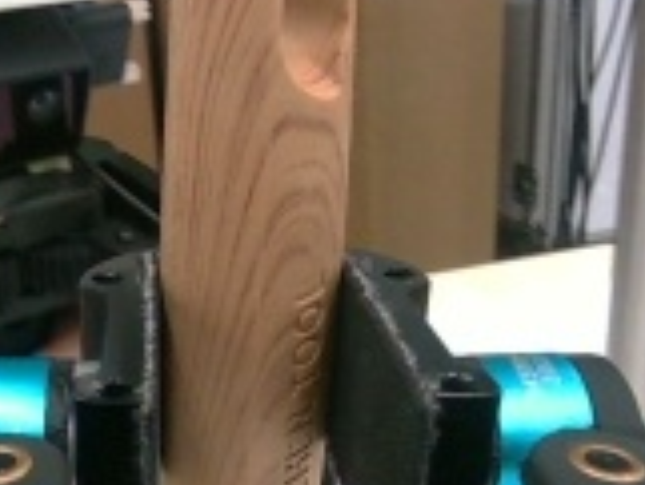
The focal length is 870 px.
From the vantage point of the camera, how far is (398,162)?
205.3 cm

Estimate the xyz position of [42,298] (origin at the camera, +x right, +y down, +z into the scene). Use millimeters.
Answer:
(-69, 14, 206)

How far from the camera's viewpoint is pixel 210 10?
3.48 inches

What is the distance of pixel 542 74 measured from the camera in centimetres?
216.8

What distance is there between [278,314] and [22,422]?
0.032 metres

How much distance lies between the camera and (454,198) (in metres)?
2.138

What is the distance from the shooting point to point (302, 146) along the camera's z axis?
92 mm

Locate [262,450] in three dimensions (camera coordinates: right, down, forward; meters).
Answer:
(-0.007, 0.025, 0.103)

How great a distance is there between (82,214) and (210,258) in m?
0.125

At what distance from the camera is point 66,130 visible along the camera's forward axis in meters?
0.215

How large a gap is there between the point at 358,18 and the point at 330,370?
6.177 ft

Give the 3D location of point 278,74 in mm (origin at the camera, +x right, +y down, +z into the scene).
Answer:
(-5, -17, 90)

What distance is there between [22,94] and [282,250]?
127 millimetres

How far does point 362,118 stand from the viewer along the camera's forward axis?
199.0 cm

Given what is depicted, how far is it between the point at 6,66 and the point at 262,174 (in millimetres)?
125

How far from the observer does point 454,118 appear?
81.72 inches

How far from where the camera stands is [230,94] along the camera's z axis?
0.090 m
